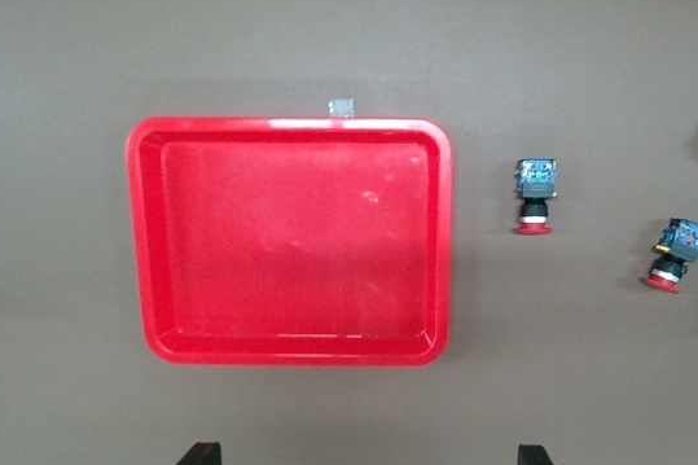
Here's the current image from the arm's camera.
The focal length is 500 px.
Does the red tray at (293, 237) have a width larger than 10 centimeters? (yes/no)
yes
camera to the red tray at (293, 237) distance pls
553 millimeters, roughly.
